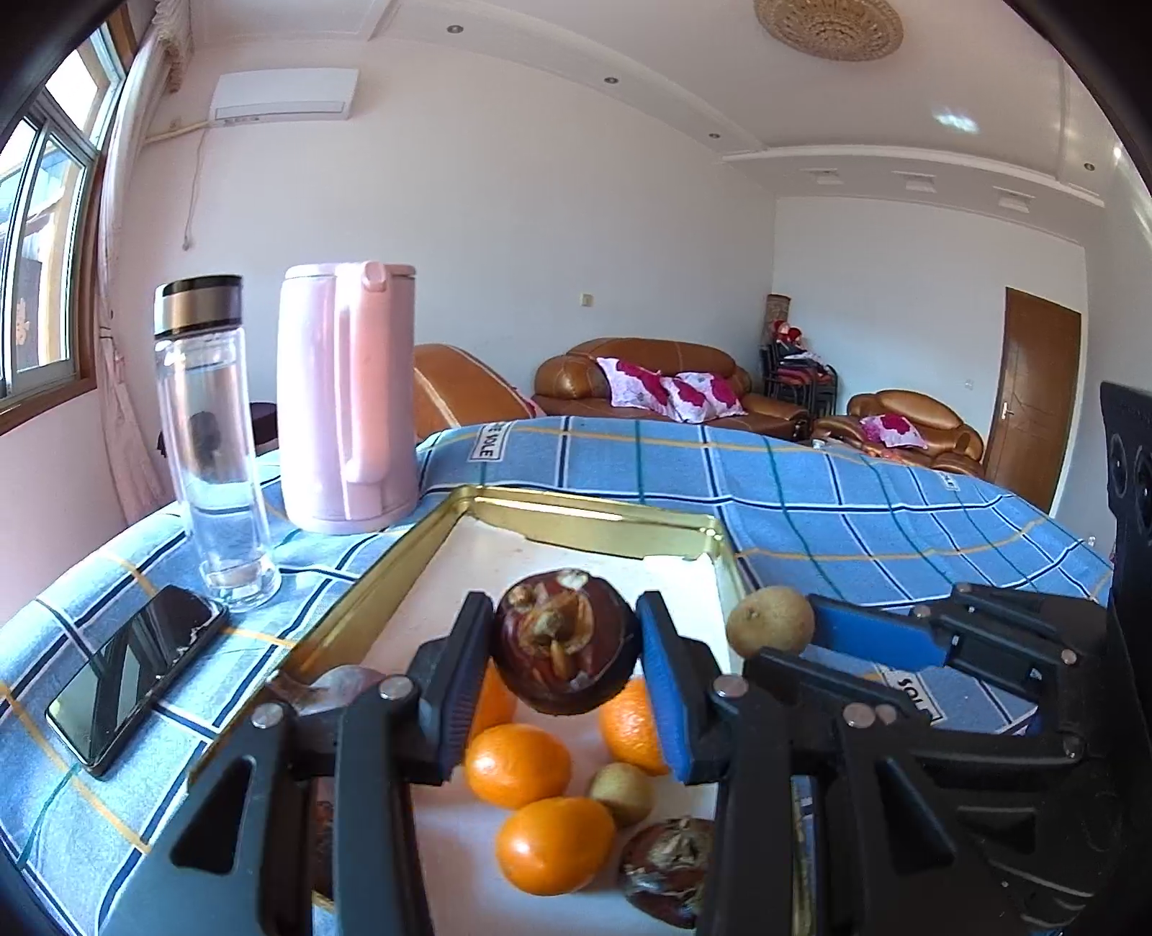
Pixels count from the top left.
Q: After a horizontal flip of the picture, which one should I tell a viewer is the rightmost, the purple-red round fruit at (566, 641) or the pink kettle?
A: the pink kettle
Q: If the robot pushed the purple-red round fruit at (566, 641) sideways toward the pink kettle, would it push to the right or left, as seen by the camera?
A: left
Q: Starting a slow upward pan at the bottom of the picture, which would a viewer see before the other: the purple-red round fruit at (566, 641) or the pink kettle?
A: the purple-red round fruit
